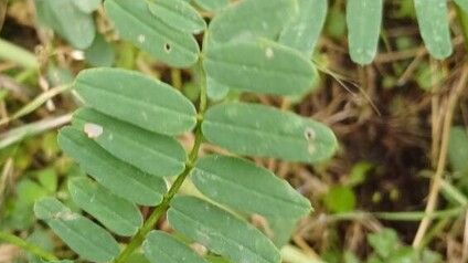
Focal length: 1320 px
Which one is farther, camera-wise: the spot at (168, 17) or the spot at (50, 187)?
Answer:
The spot at (50, 187) sits farther back.
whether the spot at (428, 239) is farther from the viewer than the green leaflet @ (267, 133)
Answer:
yes
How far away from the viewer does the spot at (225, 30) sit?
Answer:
That's 6.9 inches.
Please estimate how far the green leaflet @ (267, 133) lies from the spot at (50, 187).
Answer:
Around 3.4 inches, point to point.
